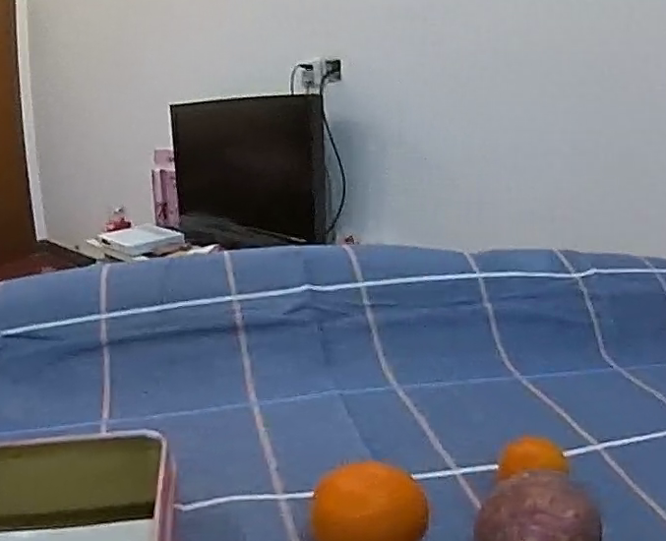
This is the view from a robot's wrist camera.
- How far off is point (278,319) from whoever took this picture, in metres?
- 0.394 m
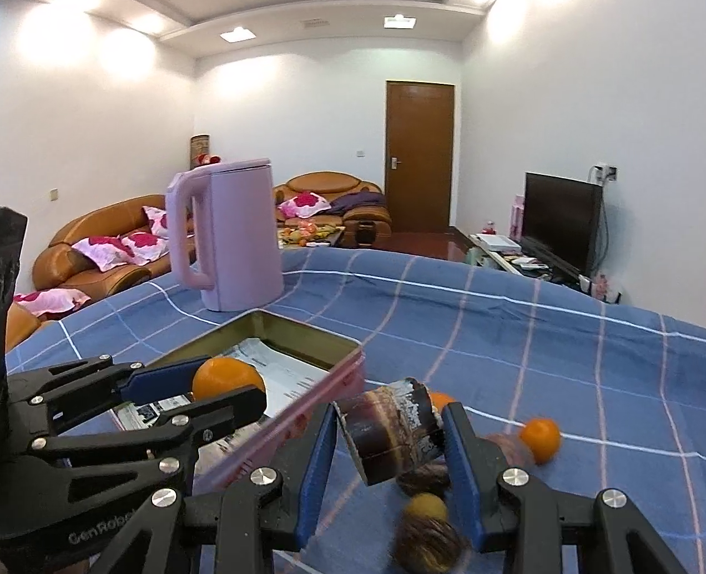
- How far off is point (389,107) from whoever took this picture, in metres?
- 3.902 m
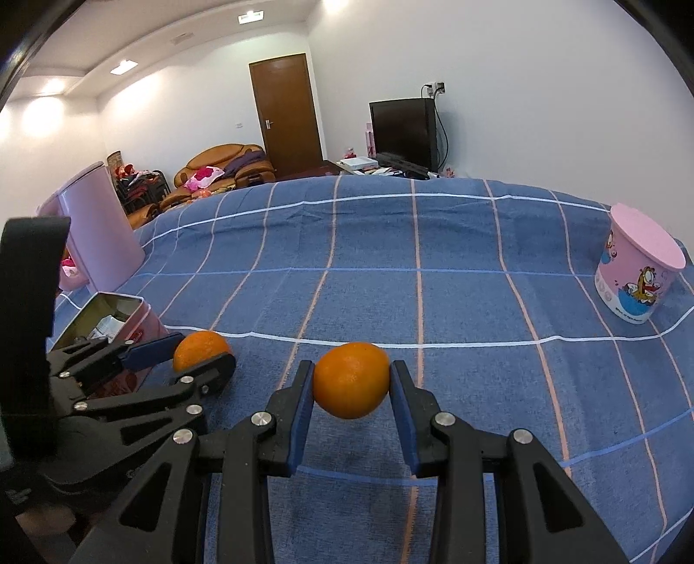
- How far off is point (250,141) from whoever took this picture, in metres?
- 3.328 m
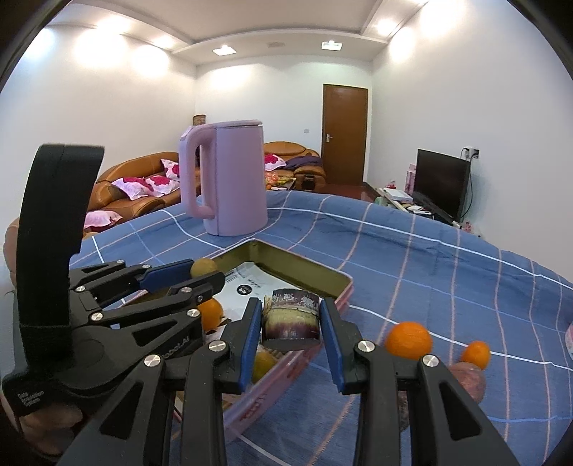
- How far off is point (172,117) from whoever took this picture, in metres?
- 2.991 m
